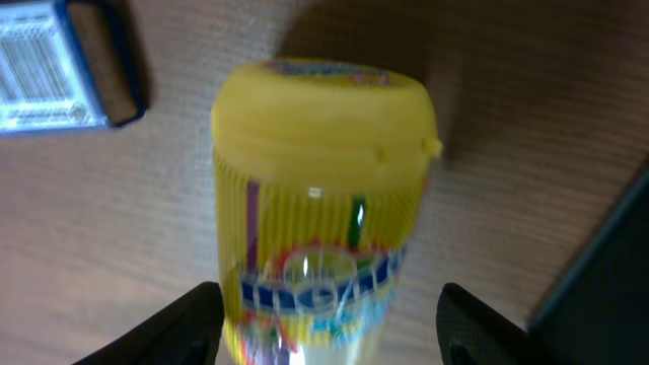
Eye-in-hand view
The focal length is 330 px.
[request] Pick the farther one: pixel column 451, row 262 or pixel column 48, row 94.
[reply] The farther one is pixel column 451, row 262.
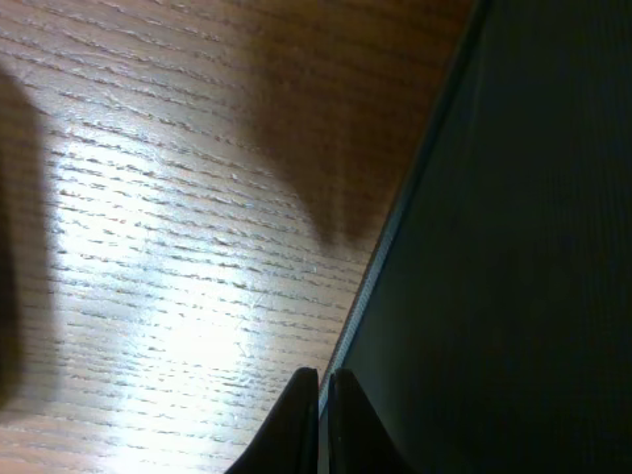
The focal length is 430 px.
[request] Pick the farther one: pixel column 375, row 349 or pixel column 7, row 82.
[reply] The farther one is pixel column 375, row 349.
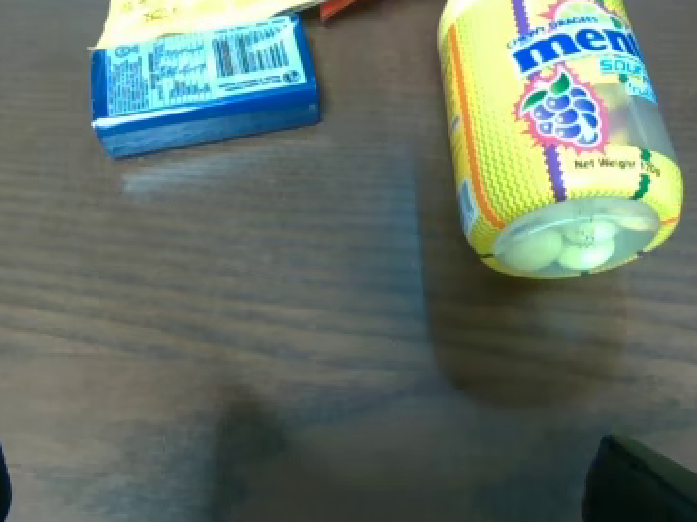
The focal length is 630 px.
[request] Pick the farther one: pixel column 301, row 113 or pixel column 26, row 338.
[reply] The farther one is pixel column 301, row 113.
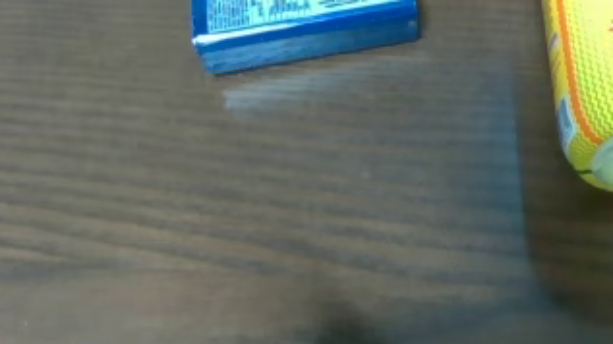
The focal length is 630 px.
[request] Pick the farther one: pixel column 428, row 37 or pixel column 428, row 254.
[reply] The farther one is pixel column 428, row 37.
